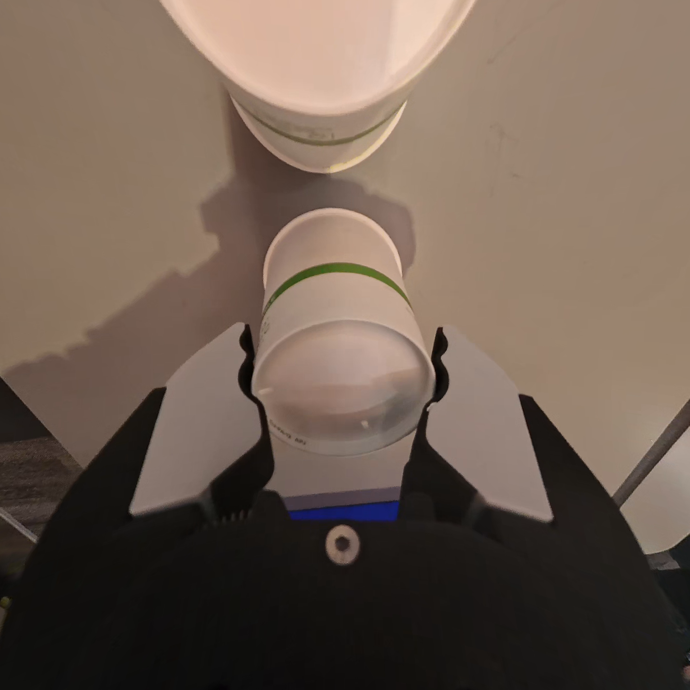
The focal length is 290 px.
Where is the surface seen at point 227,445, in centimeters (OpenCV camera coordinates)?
(-2.8, 2.4, 7.0)

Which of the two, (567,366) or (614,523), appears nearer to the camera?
(614,523)

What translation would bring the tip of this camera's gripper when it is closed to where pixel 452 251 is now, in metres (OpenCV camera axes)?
(0.069, -0.051, 0.041)

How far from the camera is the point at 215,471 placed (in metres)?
0.064

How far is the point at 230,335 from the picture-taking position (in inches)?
4.39

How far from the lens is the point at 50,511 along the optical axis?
4.974 feet

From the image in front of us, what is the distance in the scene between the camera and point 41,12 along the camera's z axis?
0.119m

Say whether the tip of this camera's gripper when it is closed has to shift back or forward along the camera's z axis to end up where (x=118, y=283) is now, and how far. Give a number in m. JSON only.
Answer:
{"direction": "forward", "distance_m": 0.037}

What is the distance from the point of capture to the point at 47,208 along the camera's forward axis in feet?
0.515

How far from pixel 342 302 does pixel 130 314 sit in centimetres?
17.6

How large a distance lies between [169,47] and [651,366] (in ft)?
1.290

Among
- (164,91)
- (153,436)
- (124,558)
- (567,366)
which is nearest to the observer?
(124,558)

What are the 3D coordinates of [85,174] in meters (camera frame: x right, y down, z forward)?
(-0.135, -0.088, 0.150)

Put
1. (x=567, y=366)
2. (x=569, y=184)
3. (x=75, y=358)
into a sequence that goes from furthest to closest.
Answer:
(x=567, y=366) → (x=75, y=358) → (x=569, y=184)

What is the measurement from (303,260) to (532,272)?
0.539ft

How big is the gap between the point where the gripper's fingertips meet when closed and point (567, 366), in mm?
215

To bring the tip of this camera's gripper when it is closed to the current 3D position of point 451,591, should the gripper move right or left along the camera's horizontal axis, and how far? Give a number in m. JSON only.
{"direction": "right", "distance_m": 0.016}

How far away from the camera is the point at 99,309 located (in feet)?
0.622

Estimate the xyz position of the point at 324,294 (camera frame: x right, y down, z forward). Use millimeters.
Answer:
(-7, -16, 93)

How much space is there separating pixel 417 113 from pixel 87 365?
0.268m

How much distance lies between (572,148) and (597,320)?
12.7 centimetres

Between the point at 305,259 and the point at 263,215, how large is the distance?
0.222ft

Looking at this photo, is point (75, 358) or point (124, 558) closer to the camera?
point (124, 558)

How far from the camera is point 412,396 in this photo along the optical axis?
0.104 meters

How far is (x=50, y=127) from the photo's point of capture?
13.9 cm

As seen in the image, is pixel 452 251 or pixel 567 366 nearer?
pixel 452 251

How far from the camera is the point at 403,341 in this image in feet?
0.293
